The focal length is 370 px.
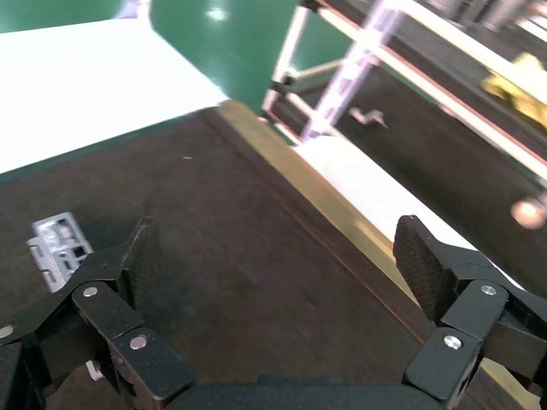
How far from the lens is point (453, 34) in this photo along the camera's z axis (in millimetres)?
818

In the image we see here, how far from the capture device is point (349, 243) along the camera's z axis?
1.274 ft

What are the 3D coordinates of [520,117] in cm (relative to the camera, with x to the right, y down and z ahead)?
(50.8, -18.0, 78.8)

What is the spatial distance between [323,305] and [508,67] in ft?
2.336

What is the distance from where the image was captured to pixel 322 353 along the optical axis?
310 millimetres

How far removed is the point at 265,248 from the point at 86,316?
0.859ft

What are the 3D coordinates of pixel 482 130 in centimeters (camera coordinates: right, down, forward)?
(44.5, -15.9, 81.3)

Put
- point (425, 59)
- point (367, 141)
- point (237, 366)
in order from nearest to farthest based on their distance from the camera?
point (237, 366), point (425, 59), point (367, 141)

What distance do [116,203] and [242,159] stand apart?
14.2 centimetres

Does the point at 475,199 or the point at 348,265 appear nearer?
the point at 348,265

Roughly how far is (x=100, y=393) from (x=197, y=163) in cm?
22.8

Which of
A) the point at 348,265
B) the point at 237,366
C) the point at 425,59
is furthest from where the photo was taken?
the point at 425,59

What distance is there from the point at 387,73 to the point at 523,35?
0.442 m

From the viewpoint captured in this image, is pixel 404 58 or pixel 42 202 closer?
pixel 42 202

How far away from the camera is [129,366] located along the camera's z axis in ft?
0.255

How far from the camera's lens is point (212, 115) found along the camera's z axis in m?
0.435

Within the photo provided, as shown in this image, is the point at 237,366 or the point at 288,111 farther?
the point at 288,111

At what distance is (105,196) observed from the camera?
32.7 centimetres

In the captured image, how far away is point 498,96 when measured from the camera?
2.681 ft

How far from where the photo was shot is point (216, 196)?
0.370 m

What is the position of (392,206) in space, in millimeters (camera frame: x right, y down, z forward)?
(161, 2, 512)

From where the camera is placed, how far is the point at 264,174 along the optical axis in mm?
405

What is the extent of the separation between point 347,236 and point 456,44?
64.7cm
